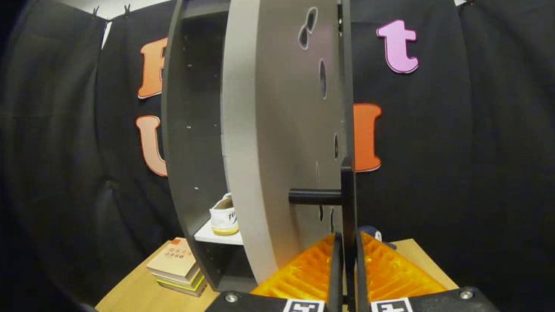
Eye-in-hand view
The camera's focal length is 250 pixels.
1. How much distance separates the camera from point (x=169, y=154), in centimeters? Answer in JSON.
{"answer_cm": 49.3}
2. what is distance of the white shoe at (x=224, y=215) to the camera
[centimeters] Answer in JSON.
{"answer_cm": 54.9}
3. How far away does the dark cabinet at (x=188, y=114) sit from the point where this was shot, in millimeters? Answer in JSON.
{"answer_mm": 572}
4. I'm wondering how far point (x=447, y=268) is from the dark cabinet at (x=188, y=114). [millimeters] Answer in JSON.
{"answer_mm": 1578}
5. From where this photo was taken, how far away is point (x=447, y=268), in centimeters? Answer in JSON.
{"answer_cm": 108.0}
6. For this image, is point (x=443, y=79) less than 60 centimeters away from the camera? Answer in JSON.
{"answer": false}
